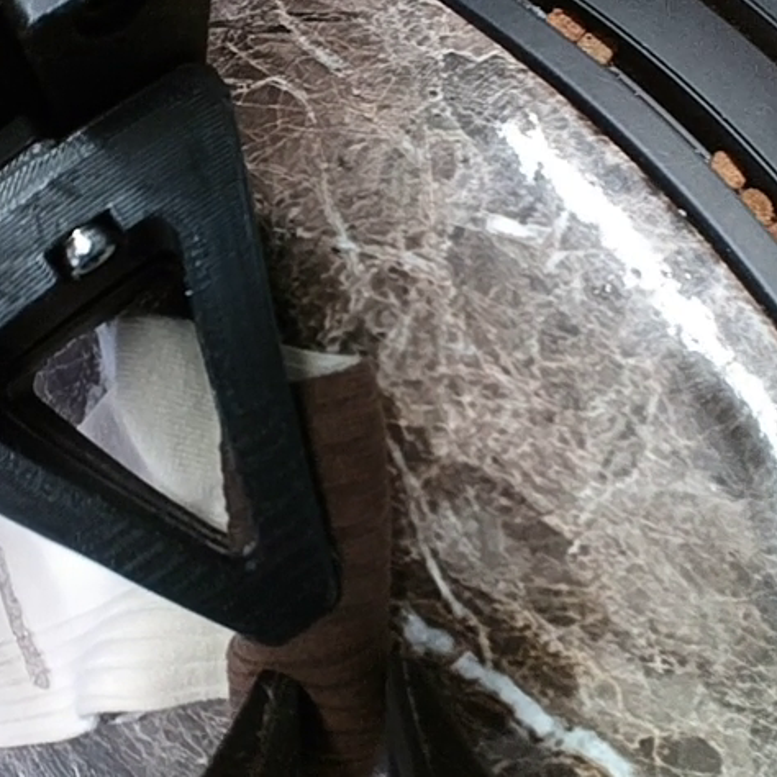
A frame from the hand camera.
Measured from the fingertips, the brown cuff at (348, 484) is 4 cm away.
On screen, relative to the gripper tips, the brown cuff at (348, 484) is higher.
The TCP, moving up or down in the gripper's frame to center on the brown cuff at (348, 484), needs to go 4 cm up.
